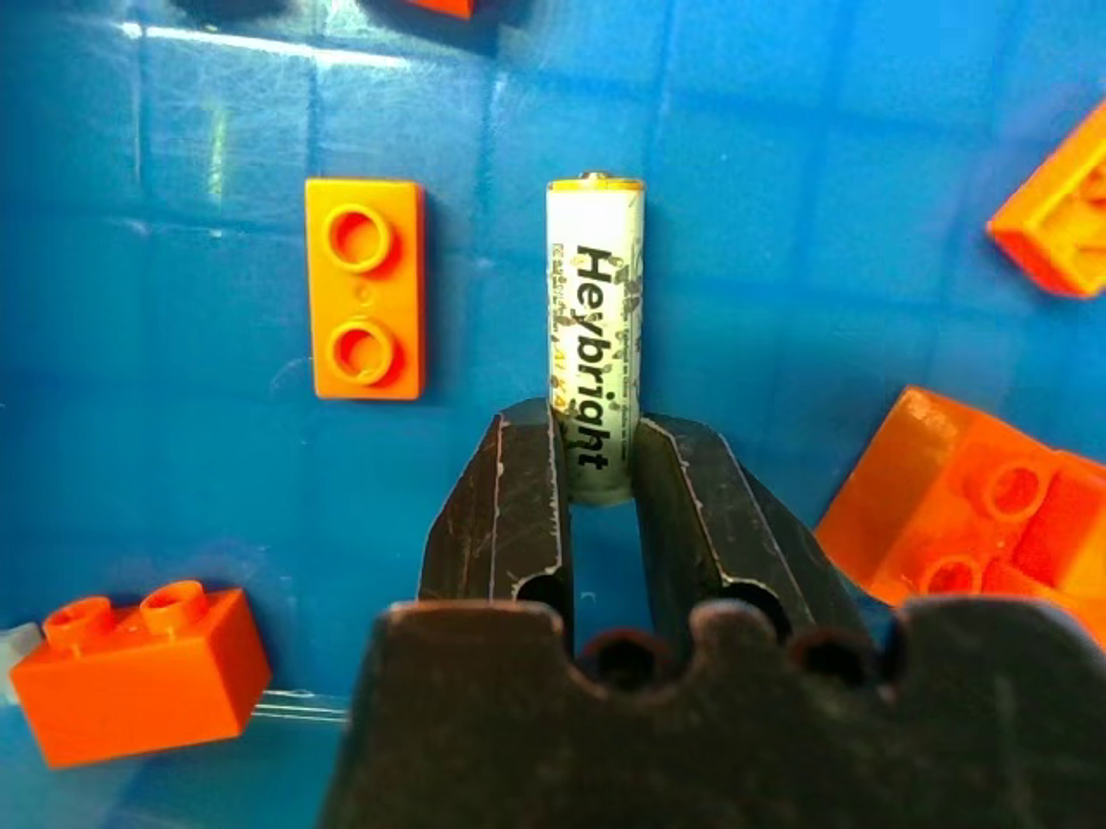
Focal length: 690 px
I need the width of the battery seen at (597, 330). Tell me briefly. To fit around the battery seen at (597, 330), the fingers should spread 14 mm.
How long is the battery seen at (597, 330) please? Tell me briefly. The actual length of the battery seen at (597, 330) is close to 52 mm.
